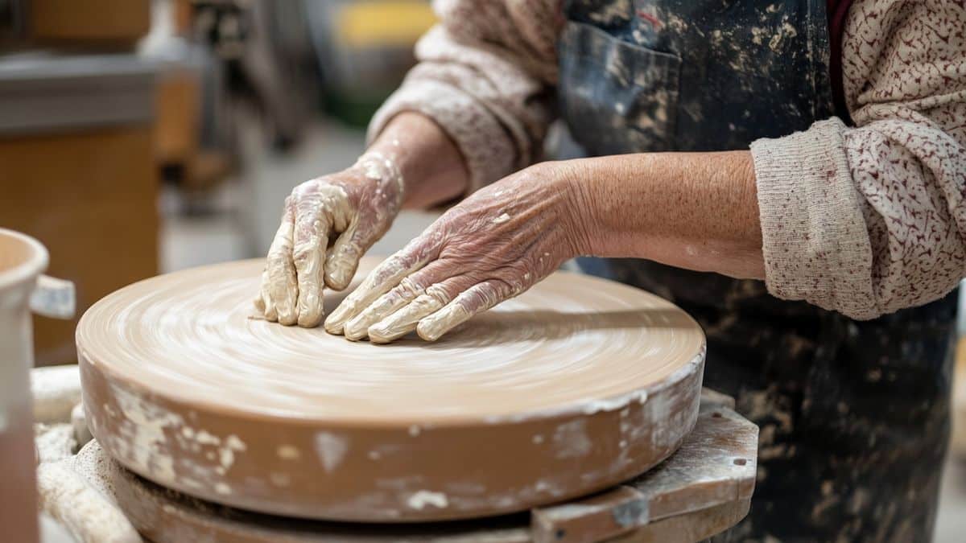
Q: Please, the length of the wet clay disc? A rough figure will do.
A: 38 cm
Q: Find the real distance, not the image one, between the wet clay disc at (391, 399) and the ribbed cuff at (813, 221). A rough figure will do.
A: 32 cm
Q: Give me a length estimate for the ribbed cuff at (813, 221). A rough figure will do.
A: 12 cm
